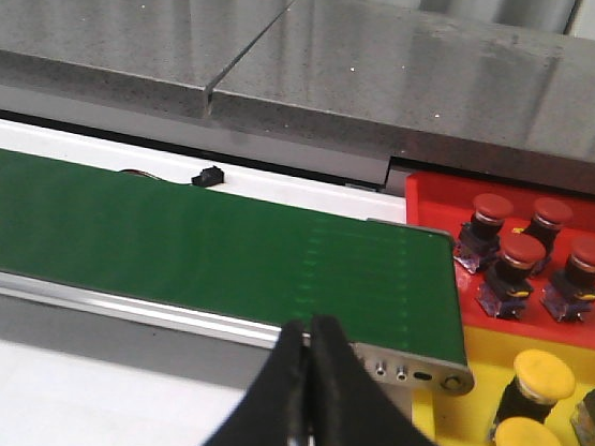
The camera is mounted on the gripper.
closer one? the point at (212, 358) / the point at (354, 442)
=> The point at (354, 442)
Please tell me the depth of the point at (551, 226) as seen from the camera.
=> Approximately 0.504 m
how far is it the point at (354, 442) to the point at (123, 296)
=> Approximately 0.316 m
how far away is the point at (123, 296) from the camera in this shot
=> Approximately 0.359 m
